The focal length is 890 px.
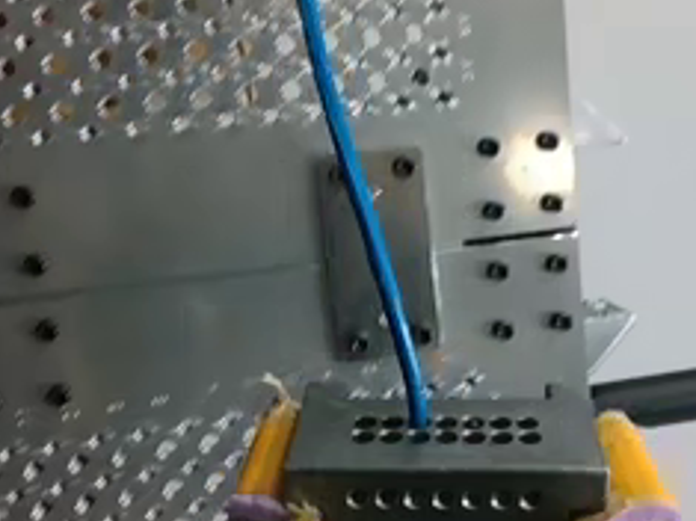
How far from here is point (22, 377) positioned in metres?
0.423

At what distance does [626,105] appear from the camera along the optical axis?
43.3 centimetres

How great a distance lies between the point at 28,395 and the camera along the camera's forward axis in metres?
0.424

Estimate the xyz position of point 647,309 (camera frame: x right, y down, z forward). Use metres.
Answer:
(0.157, 0.025, 0.455)

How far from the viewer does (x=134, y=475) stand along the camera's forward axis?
1.422ft

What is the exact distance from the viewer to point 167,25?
40.9 cm

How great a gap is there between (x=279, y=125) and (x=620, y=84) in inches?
6.55

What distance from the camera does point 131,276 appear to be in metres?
0.421

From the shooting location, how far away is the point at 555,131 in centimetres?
42.6

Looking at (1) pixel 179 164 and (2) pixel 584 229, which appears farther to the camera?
(2) pixel 584 229

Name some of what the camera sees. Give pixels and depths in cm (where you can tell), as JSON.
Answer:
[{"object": "grey perforated connector", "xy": [442, 451]}, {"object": "blue cable", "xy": [359, 179]}, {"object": "small plate", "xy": [410, 241], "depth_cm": 42.3}]

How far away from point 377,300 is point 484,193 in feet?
0.240

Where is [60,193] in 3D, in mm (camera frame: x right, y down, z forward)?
(-127, -29, 414)

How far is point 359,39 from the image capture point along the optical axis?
1.360ft

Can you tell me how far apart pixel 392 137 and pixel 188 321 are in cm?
12.9

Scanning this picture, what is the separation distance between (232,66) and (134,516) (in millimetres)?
217
